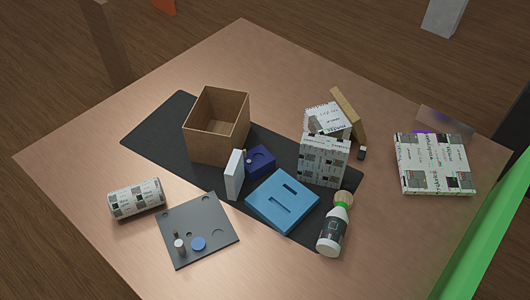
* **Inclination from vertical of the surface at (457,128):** 0°
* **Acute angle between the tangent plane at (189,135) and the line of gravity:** 0°
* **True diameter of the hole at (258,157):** 3.1cm
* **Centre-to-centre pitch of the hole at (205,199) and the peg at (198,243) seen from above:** 11.9cm
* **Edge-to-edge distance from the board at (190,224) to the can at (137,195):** 1.7cm
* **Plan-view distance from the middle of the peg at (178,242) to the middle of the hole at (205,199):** 14.1cm
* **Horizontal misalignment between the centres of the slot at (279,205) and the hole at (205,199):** 17.9cm
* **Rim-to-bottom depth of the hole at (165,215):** 0.4cm
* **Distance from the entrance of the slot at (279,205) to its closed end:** 0.9cm
